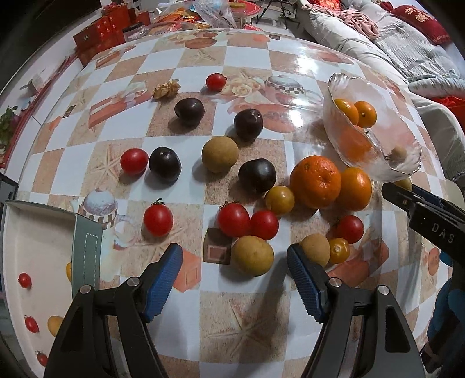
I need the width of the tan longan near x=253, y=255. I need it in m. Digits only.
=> 0.027
